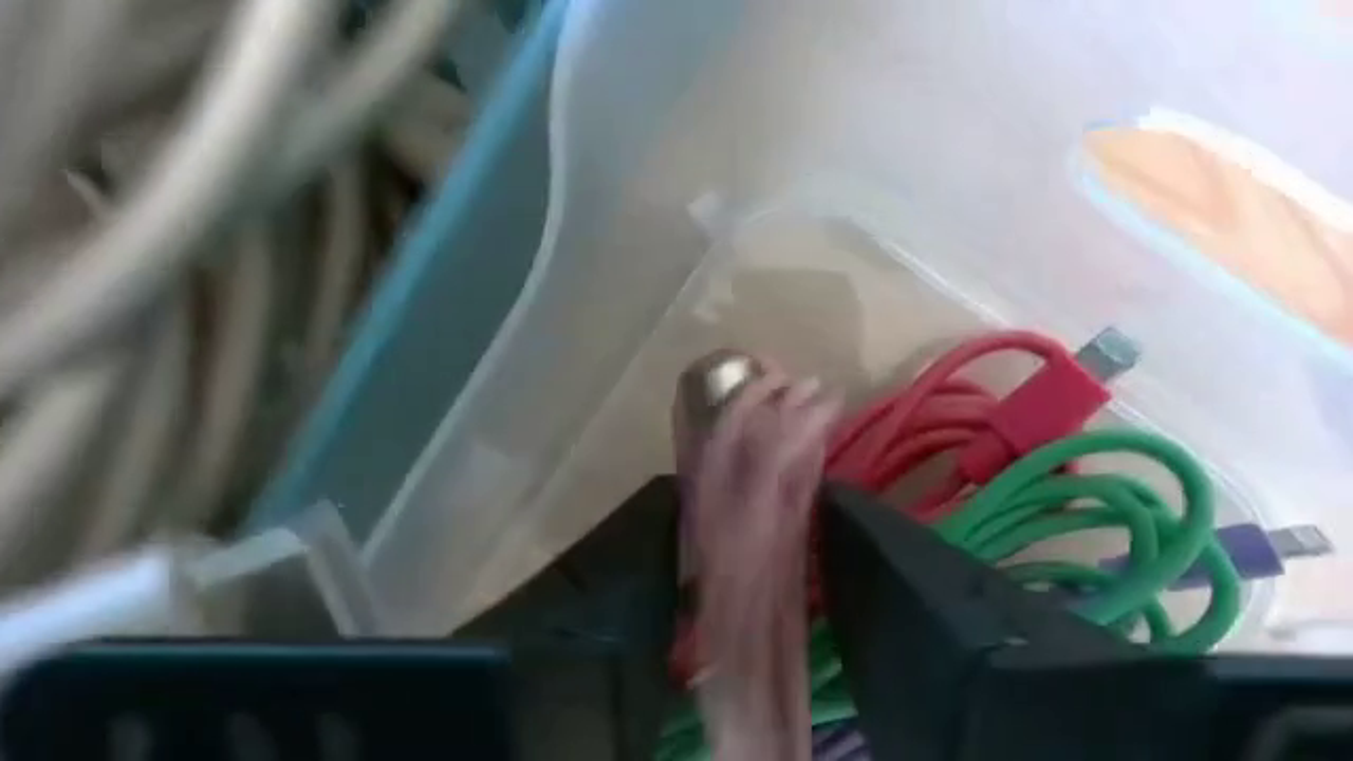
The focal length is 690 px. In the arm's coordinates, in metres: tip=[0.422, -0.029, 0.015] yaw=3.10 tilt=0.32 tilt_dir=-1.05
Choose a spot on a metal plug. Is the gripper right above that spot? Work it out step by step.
Metal plug: at (721, 381)
Going straight down, the gripper lands at: (746, 506)
Gap right in the image ≈ -0.005 m
Gap up in the image ≈ 0.020 m
Image right, in the arm's axes = (cos(yaw), sin(yaw)) = (cos(3.10), sin(3.10)) = (-0.999, 0.042)
Image up, in the arm's axes = (-sin(yaw), cos(yaw)) = (-0.042, -0.999)
Move = gap right × image right + gap up × image up = -0.005 × (-0.999, 0.042) + 0.020 × (-0.042, -0.999) = (0.004, -0.020) m
Target = tip + move = (0.422, -0.029) + (0.004, -0.020) = (0.426, -0.049) m
Length of the move = √(0.004² + (-0.020)²) = 0.02040 m
Lined up (within 0.02 m)? 0.02040 ≥ 0.02, so no
